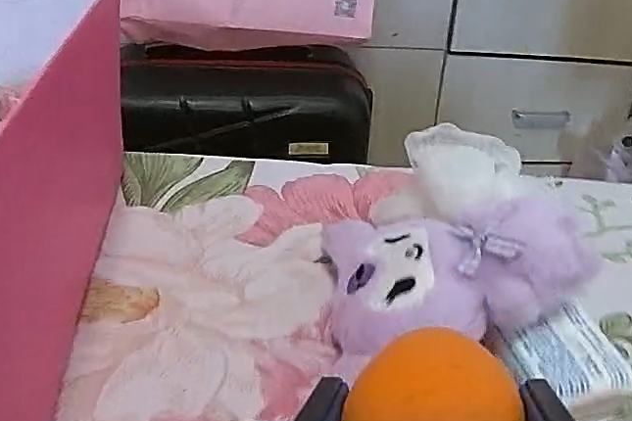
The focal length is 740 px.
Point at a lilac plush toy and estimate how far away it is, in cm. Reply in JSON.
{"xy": [508, 263], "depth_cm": 26.2}
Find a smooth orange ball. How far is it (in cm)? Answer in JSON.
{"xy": [431, 414], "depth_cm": 12.9}
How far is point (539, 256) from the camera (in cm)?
26.1
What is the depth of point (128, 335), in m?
0.268
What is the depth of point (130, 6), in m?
0.772
